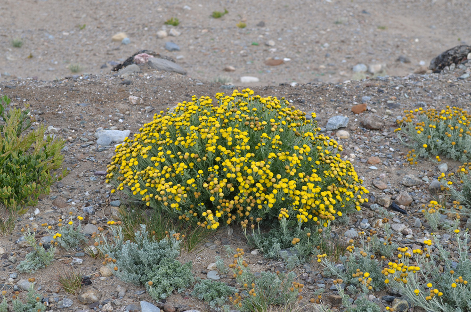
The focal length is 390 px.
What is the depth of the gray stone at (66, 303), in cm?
331.2
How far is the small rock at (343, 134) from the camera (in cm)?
602.0
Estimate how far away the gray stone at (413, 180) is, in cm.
501.6
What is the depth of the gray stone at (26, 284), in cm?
346.9
